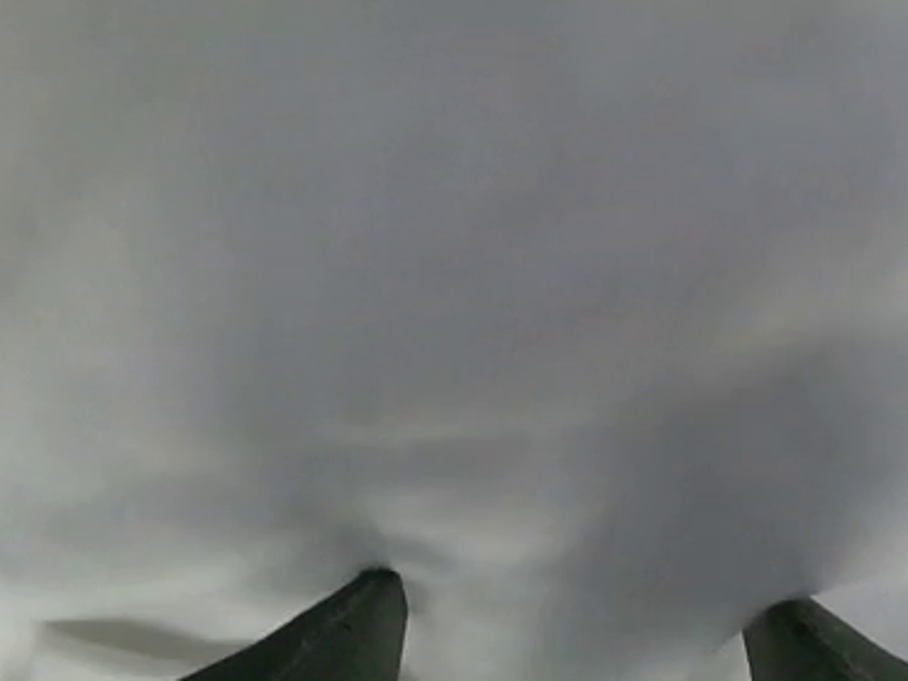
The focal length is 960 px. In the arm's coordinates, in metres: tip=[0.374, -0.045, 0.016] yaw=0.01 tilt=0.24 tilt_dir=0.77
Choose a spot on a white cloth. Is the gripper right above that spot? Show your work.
White cloth: pixel (638, 262)
Where the gripper would land: (567, 596)
Error right in the picture: about 0.008 m
Error up in the picture: about 0.056 m
Picture right, in the arm's axes = (cos(yaw), sin(yaw)) = (cos(0.01), sin(0.01)) = (1.000, 0.010)
Picture up, in the arm's axes = (-sin(yaw), cos(yaw)) = (-0.010, 1.000)
Move = error right * picture right + error up * picture up = 0.008 * (1.000, 0.010) + 0.056 * (-0.010, 1.000) = (0.007, 0.056) m
Target = tip + move = (0.374, -0.045) + (0.007, 0.056) = (0.381, 0.011) m
Length of the move = sqrt(0.007^2 + 0.056^2) = 0.056 m
Lined up (within 0.02 m)? 0.056 >= 0.02, so no
